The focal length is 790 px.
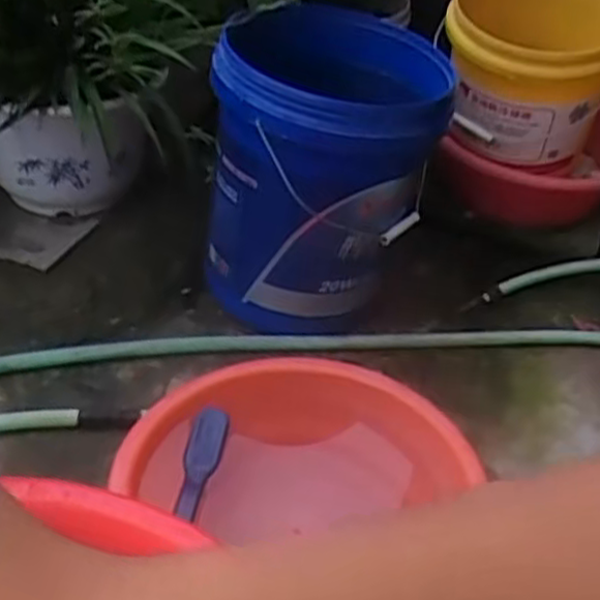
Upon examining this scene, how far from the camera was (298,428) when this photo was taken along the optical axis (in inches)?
36.54

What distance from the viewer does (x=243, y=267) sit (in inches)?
42.70

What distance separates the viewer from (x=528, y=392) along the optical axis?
106.8cm

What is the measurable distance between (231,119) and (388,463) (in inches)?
17.92

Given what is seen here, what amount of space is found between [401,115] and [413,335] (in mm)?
358

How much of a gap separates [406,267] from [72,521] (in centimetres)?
58.9

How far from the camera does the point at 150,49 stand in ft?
3.571

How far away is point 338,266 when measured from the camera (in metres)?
1.040

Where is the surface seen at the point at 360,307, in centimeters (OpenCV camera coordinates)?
(8.5, 1.1, 110.9)

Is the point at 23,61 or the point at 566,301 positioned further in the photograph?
the point at 566,301

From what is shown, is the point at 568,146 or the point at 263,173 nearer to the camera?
the point at 263,173

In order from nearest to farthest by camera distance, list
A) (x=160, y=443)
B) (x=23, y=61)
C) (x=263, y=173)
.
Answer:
(x=160, y=443) → (x=263, y=173) → (x=23, y=61)

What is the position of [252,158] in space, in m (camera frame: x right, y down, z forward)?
(-0.058, -0.174, 0.969)

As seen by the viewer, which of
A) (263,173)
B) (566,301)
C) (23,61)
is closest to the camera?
(263,173)

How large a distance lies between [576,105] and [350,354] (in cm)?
47.5

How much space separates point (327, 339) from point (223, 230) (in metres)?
0.213

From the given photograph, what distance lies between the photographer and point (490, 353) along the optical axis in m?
1.109

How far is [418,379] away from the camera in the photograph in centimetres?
106.3

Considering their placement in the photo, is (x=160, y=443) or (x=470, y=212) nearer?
(x=160, y=443)

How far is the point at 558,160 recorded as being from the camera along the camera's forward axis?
118.7 centimetres

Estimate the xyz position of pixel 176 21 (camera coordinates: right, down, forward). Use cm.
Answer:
(-17.6, -39.8, 112.2)

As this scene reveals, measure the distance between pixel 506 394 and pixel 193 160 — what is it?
543 mm

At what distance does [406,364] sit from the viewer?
1.074 metres
